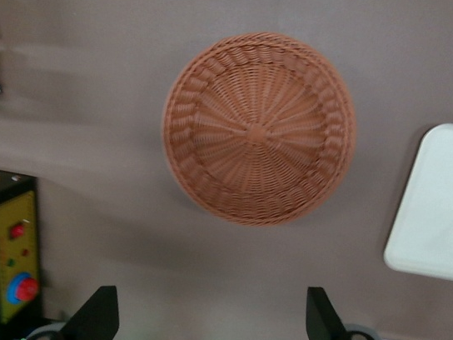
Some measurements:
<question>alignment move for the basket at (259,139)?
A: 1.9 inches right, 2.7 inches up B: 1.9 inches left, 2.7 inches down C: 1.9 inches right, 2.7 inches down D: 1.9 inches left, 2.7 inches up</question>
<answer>A</answer>
